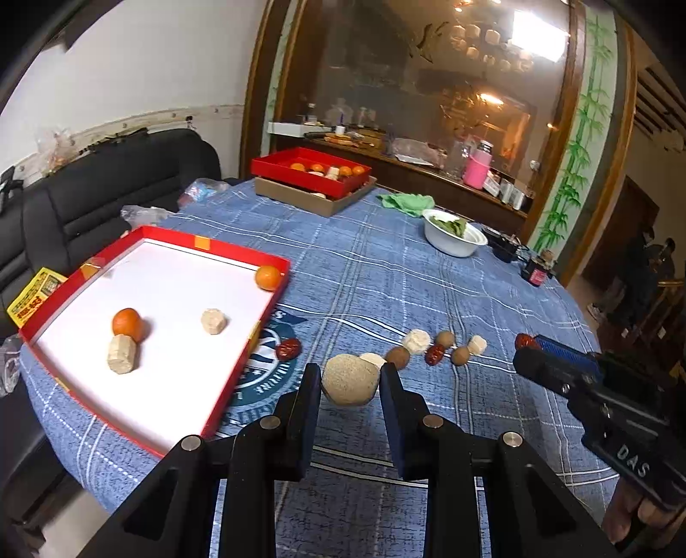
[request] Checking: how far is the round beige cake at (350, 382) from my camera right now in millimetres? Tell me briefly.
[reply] It's roughly 114 millimeters from the lens.
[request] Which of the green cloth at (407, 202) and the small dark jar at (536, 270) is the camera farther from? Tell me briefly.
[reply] I'd go with the green cloth.
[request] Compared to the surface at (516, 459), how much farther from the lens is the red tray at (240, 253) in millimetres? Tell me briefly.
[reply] About 275 millimeters.
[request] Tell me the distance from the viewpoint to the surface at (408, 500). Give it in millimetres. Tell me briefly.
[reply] It's 159 millimeters away.
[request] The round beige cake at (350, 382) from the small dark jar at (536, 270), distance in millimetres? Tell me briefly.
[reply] Just about 592 millimeters.
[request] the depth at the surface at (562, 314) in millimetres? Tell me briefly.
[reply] That's 421 millimeters.
